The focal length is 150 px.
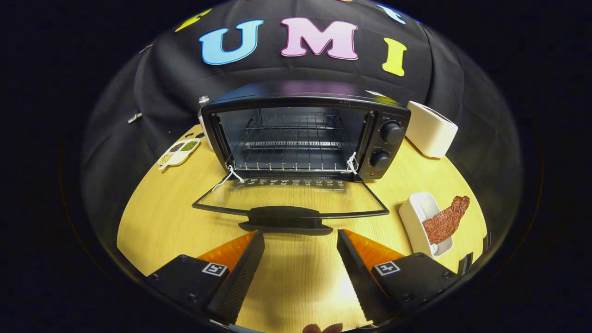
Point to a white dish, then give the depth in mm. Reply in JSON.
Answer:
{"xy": [418, 222], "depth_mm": 176}

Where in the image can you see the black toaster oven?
[305,132]

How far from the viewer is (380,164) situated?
0.782 feet

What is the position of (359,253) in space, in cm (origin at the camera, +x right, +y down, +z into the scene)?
(4.4, 6.9, 9.2)

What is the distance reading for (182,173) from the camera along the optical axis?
0.339 meters

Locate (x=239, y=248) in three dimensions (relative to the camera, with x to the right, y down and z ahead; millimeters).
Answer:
(-50, 71, 103)

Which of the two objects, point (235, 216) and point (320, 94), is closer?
point (320, 94)

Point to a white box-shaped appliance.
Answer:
[432,129]

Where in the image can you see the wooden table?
(157, 218)

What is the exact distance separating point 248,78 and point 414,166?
76.8 centimetres

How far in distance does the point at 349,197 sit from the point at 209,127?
0.283 meters

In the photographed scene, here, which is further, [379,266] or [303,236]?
[303,236]

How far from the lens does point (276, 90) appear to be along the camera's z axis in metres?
0.210

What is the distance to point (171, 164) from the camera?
352 millimetres

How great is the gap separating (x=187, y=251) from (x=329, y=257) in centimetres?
26.5

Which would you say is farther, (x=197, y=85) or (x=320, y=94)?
(x=197, y=85)

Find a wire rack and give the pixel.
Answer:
[289,151]

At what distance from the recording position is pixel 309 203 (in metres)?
0.265

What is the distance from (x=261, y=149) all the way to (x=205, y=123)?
165 mm

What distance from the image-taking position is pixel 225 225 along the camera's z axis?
23.7cm

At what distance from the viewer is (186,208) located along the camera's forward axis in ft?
0.857

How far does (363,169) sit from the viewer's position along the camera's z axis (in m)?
0.264
